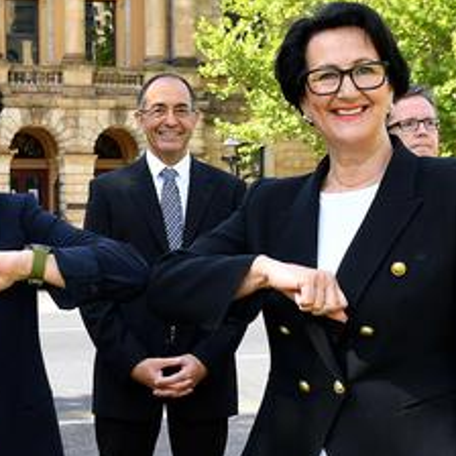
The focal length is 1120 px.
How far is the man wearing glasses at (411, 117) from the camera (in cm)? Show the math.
Endpoints: (416, 85), (417, 155)
Physical span ≈ 32.1 cm
Span in the image = √((417 − 416)² + (155 − 85)²) = 70 px
Distance = focal length × physical span ÷ span in the image = 1120 × 32.1 ÷ 70 = 513.6 cm
